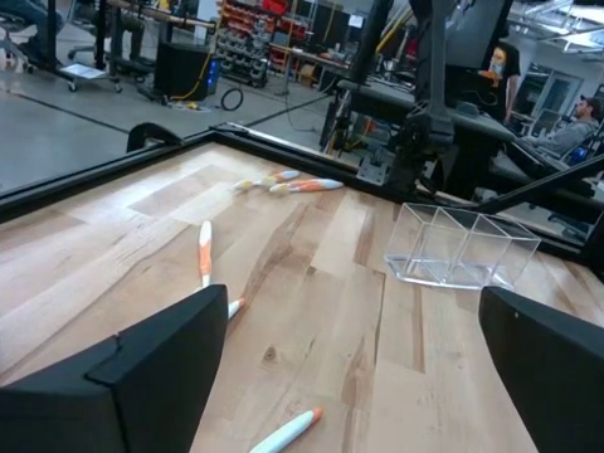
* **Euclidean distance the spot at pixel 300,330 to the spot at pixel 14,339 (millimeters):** 171
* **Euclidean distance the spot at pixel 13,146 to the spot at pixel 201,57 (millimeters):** 1565
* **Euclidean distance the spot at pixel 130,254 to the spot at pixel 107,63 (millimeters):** 3632
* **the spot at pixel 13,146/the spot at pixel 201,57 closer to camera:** spot at pixel 13,146
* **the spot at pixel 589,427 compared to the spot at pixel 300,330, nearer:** spot at pixel 589,427
